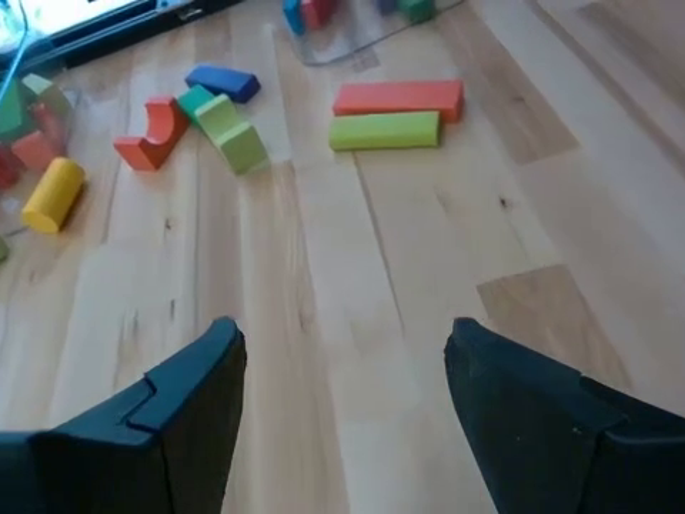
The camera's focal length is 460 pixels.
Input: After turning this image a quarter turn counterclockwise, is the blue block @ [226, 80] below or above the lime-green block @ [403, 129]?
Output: below
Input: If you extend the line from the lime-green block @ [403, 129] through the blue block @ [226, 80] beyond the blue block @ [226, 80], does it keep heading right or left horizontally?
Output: left
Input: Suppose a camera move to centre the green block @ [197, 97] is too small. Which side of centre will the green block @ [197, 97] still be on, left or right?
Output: left
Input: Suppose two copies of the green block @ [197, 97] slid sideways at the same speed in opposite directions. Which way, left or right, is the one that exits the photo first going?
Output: left
